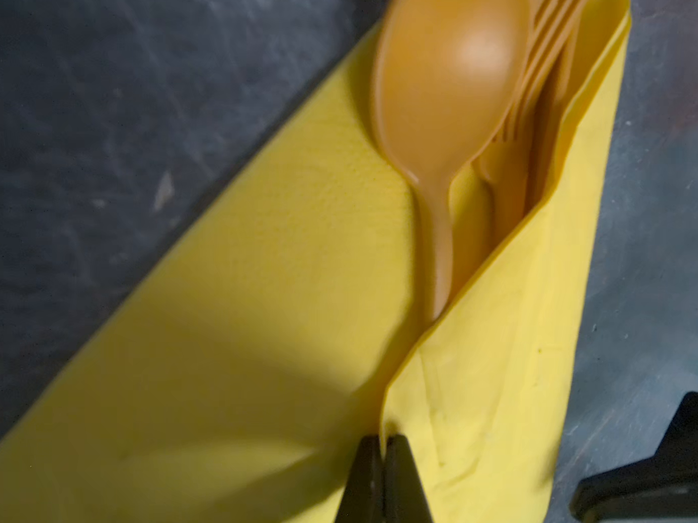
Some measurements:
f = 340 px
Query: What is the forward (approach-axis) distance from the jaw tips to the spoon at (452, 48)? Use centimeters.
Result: Approx. 1.7 cm
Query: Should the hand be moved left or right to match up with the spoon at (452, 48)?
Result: Right
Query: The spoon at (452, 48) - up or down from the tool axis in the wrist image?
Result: Up
